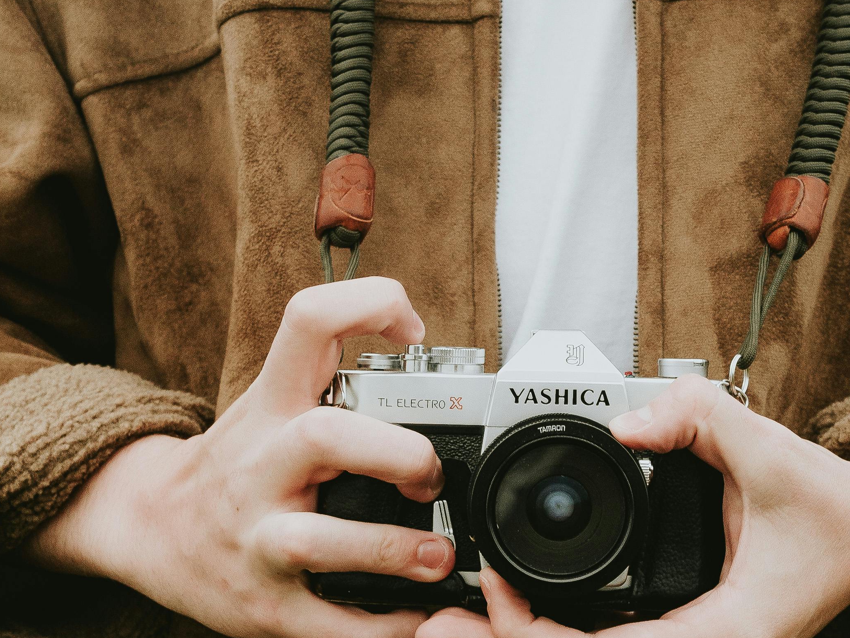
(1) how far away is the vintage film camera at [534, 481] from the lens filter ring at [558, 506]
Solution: Around 12 millimetres, point to point.
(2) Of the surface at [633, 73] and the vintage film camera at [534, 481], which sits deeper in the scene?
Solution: The surface at [633, 73] is deeper.
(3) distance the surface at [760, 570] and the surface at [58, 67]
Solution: Close to 354 millimetres.
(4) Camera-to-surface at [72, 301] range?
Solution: The camera is 712 millimetres from the surface at [72, 301].
